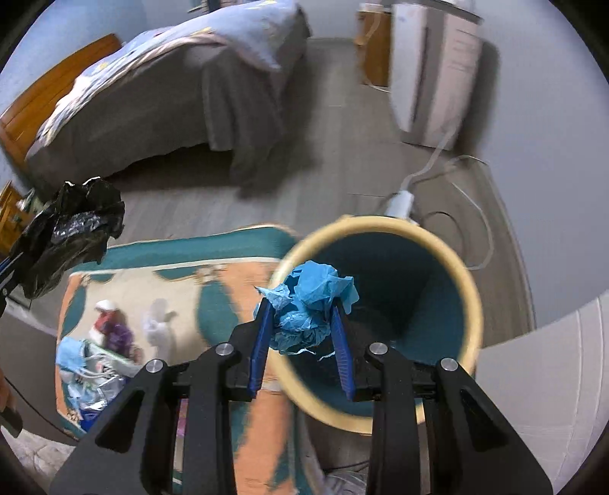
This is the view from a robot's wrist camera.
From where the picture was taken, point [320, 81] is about 1.178 metres away.
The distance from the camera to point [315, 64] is 1.413 metres.
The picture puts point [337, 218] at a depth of 0.630 metres.
